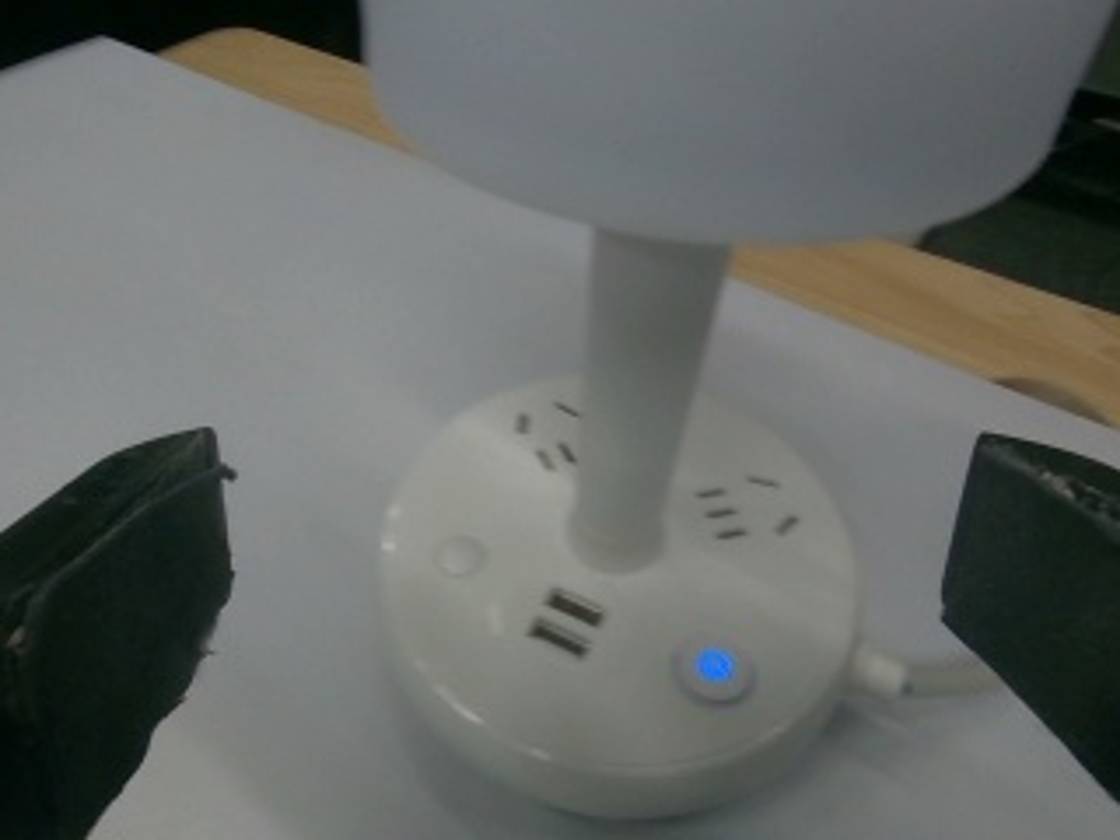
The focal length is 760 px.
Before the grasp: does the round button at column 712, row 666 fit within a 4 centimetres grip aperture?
Yes
